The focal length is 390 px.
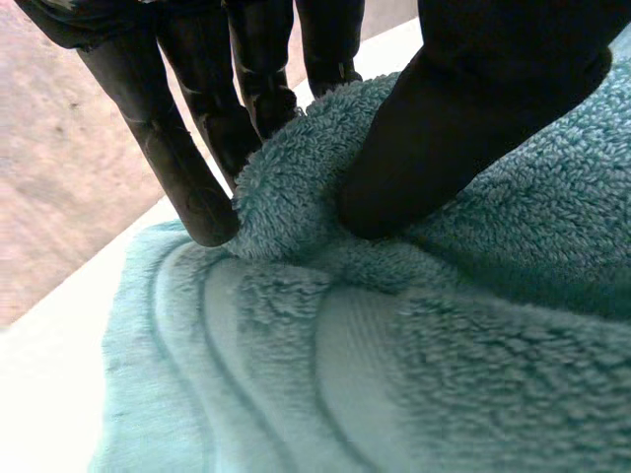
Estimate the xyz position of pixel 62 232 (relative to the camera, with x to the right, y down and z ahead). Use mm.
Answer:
(-334, -10, 505)

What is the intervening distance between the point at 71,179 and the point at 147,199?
10.1 centimetres

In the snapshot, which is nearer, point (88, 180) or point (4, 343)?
point (4, 343)

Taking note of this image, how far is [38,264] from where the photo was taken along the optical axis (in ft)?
1.599

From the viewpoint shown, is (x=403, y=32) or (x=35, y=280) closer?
(x=35, y=280)

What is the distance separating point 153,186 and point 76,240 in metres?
0.132

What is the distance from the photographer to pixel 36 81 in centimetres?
48.6

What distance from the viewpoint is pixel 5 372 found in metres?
0.366

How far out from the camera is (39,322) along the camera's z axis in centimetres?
42.8

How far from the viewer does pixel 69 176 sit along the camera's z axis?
20.10 inches

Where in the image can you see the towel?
(296,197)

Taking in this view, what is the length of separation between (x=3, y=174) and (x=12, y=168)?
0.039ft

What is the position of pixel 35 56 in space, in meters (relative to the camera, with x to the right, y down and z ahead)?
(-0.355, -0.231, 0.484)

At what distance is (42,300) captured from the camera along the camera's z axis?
19.06 inches

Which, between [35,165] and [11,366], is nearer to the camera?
[11,366]

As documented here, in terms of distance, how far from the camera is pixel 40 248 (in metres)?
0.488

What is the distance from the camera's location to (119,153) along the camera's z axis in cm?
55.4

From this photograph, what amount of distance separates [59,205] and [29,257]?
7.5 centimetres
